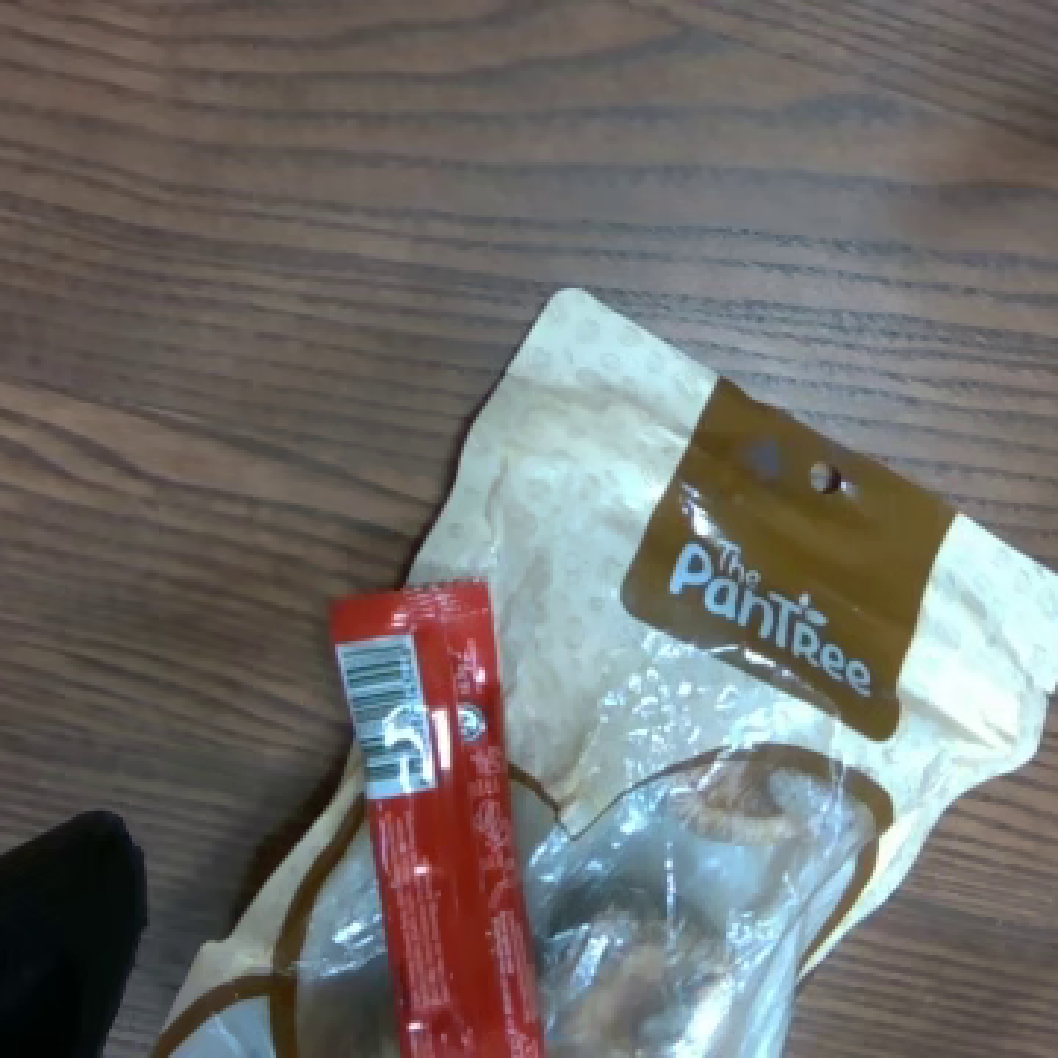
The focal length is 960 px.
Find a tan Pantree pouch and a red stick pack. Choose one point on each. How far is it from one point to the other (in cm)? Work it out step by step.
Tan Pantree pouch: at (789, 642), depth ≈ 20.7 cm
Red stick pack: at (415, 648), depth ≈ 19.9 cm
Gap in the image plane ≈ 7.9 cm
Depth gap = 20.7 − 19.9 = 0.8 cm
Total distance = √(gap in the image plane² + depth gap²) = √(7.9² + 0.8²) = 7.9 cm
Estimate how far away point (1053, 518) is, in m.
0.243
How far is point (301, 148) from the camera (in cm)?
21.4
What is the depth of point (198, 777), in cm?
21.6
